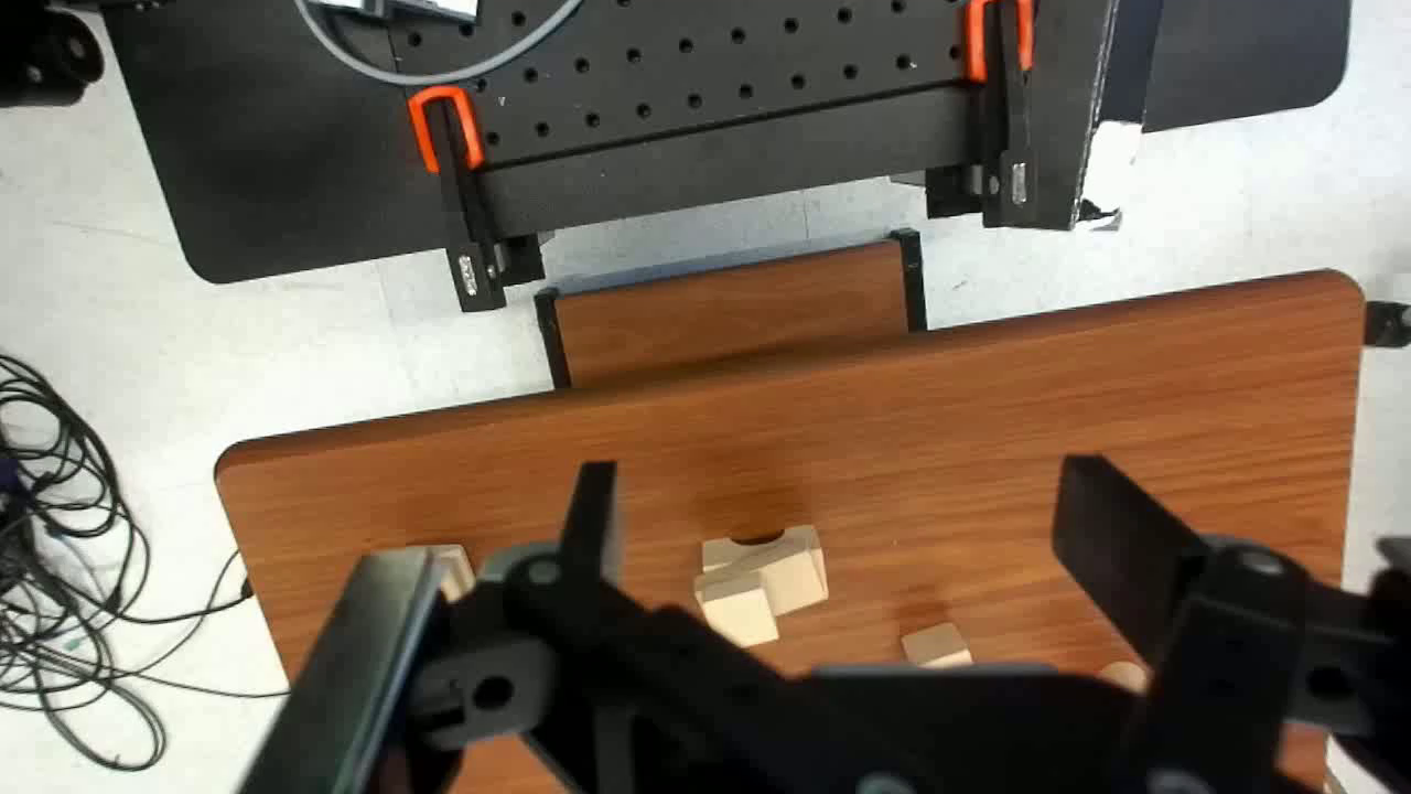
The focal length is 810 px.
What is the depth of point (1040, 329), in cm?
41.3
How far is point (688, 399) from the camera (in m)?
0.421
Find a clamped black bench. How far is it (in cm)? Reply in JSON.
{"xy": [706, 145], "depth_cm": 41.1}
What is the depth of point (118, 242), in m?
1.131
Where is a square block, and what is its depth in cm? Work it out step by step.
Pixel: (937, 645)
Opposite edges: (904, 653), (965, 641)
Size in pixels = sqrt((965 - 904)^2 + (653 - 641)^2) = 62 px
Real size ≈ 3.4 cm
Depth = focal length * real size / size in pixels = 810 * 3.4 / 62 = 44.4 cm
